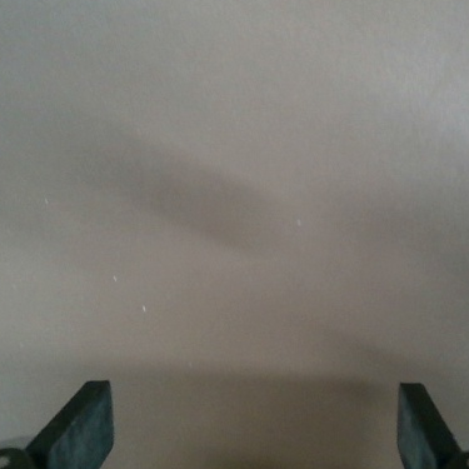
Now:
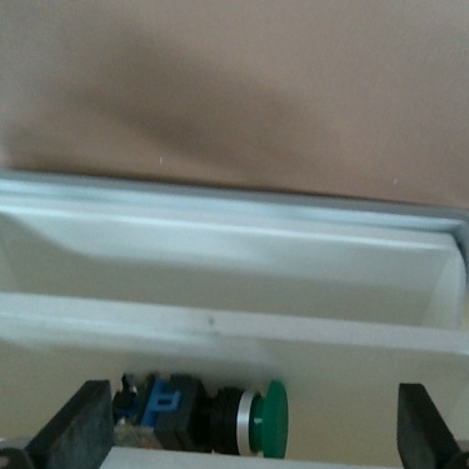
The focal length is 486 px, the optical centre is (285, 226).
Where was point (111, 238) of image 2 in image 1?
out of view
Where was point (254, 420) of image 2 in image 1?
out of view
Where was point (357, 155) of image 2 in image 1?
out of view
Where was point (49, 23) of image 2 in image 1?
out of view
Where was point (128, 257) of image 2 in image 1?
out of view
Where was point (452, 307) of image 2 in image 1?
out of view
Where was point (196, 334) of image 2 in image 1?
out of view
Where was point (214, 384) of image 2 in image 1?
out of view
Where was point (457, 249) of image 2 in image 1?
out of view
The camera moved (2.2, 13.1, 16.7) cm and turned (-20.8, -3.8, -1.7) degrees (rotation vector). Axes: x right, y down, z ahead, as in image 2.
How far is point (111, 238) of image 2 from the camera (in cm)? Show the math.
Match in image 1: out of view, so can't triangulate
Depth by eye ≈ 26.2 cm
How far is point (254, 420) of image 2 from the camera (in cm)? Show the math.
Match in image 1: out of view, so can't triangulate
Depth by eye ≈ 20.9 cm
